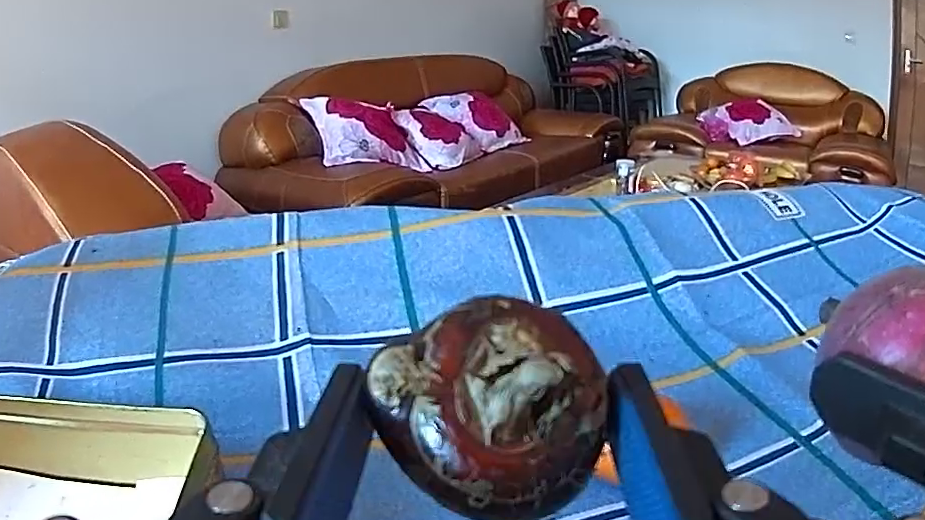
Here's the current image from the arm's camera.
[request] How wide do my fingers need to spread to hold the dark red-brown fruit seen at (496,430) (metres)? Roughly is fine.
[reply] About 0.04 metres across.
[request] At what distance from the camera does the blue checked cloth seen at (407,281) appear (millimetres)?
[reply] The depth is 374 millimetres.
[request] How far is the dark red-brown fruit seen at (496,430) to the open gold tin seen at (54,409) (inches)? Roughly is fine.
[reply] They're about 9 inches apart.
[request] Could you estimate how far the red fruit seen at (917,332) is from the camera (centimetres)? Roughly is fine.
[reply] 11 centimetres.
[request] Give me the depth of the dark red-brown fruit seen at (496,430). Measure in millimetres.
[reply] Roughly 95 millimetres from the viewpoint.
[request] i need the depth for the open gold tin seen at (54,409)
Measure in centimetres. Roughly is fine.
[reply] 21 centimetres, roughly.
